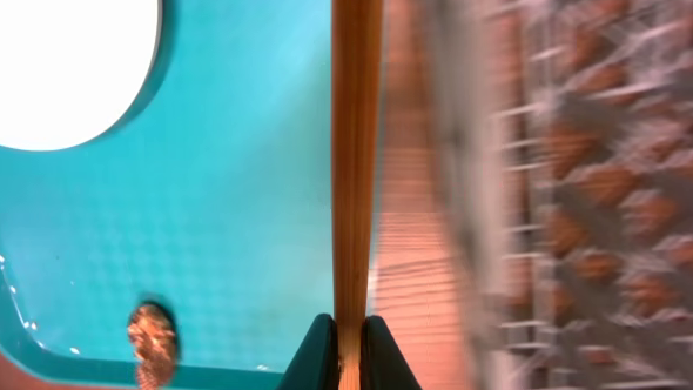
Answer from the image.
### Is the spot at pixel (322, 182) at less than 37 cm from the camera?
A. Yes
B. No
A

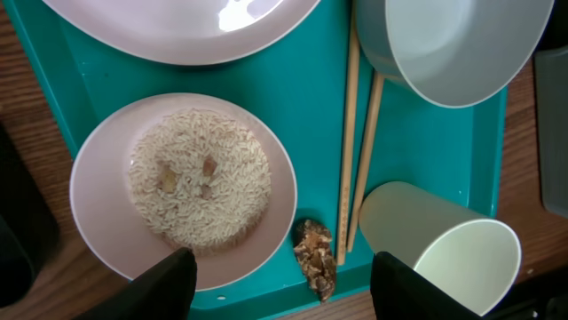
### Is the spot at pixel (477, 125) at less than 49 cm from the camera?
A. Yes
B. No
A

